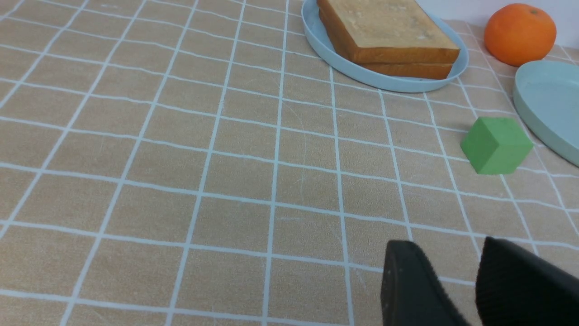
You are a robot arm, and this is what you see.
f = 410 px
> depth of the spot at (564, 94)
18.4 inches.
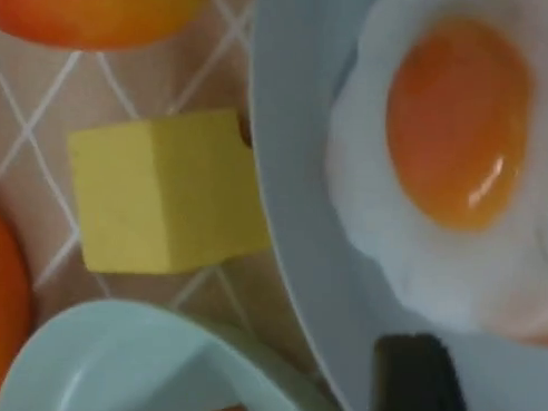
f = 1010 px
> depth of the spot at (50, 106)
12.2 inches.
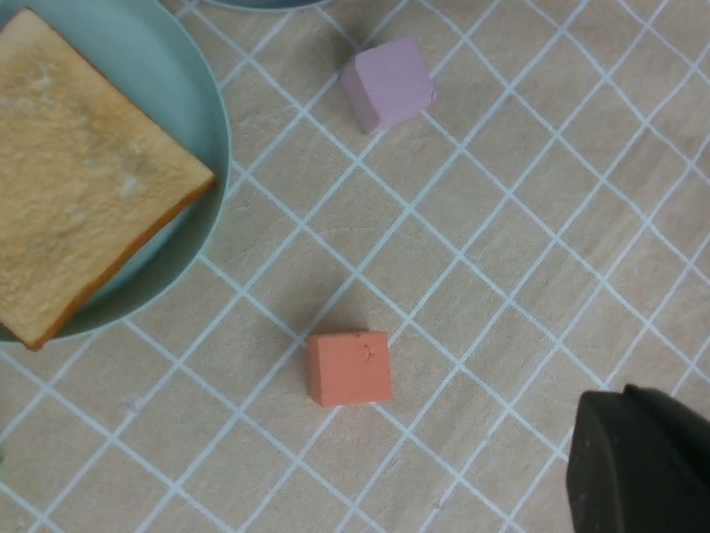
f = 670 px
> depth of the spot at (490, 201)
15.4 inches.
